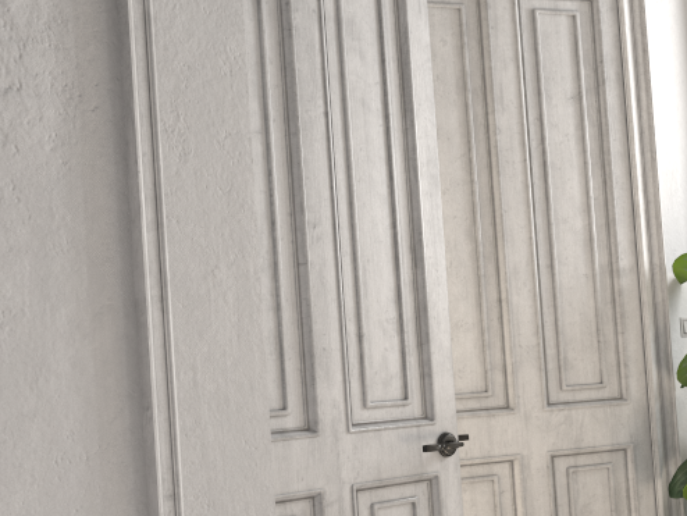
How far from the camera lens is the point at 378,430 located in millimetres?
3797

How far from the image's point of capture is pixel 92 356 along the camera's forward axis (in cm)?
317

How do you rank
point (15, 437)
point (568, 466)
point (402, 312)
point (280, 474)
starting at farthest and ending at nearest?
point (568, 466)
point (402, 312)
point (280, 474)
point (15, 437)

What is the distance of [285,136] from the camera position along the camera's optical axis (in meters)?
3.73

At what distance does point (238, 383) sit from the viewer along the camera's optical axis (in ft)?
11.3

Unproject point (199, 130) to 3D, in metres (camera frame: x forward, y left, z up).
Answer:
(3.48, 0.39, 0.35)

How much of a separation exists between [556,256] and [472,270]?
0.36 metres

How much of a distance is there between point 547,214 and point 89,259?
81.9 inches

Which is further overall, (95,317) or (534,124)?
(534,124)

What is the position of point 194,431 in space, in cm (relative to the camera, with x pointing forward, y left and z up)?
(333, 40, -47)

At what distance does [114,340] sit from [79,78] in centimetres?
67

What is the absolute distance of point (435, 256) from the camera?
4059 millimetres

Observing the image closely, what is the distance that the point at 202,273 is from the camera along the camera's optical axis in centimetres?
342

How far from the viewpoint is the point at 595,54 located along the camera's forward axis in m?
4.86

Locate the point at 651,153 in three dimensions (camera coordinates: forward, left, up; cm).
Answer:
(486, -123, 42)

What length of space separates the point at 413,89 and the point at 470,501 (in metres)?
1.52

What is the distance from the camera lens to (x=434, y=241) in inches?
160

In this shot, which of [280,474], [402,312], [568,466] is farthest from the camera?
[568,466]

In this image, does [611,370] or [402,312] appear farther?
[611,370]

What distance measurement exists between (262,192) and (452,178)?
117cm

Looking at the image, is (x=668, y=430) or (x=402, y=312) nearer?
(x=402, y=312)

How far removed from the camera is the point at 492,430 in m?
4.51

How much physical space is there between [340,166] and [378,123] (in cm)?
24
